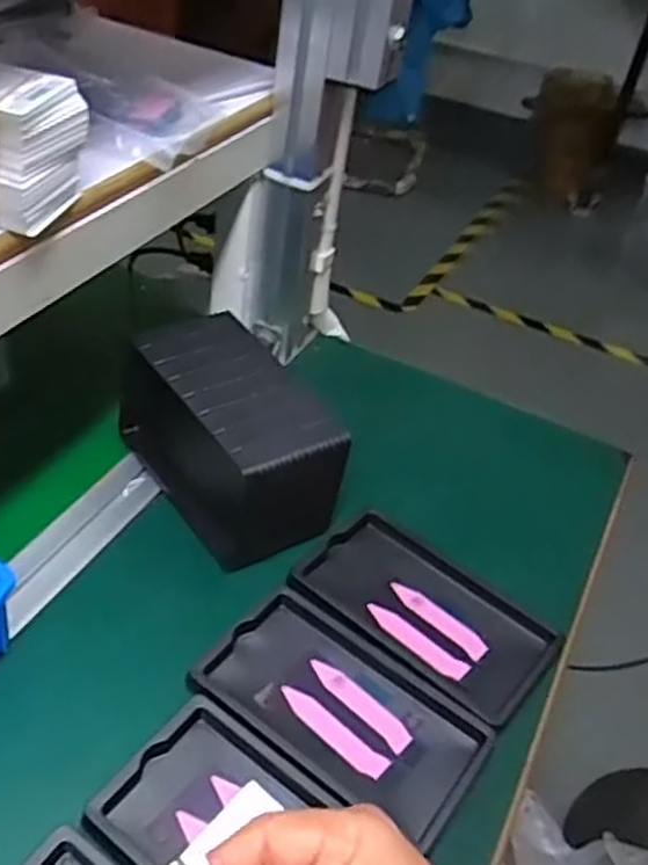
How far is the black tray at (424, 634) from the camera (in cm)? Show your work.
Endpoints: (327, 541), (533, 687)
Real span ≈ 16.8 cm
Span in the image = √((533 - 327)² + (687 - 541)²) = 252 px
Focal length ≈ 820 px
Distance from the camera = focal length × real span / span in the image = 820 × 16.8 / 252 = 54.7 cm
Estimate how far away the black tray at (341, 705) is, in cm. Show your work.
Endpoints: (229, 633), (462, 797)
Real span ≈ 16.8 cm
Span in the image = √((462 - 229)² + (797 - 633)²) = 285 px
Distance from the camera = focal length × real span / span in the image = 820 × 16.8 / 285 = 48.3 cm
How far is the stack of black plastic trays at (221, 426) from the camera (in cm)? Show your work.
Endpoints: (151, 329), (312, 538)
Real span ≈ 18.9 cm
Span in the image = √((312 - 151)² + (538 - 329)²) = 264 px
Distance from the camera = focal length × real span / span in the image = 820 × 18.9 / 264 = 58.7 cm
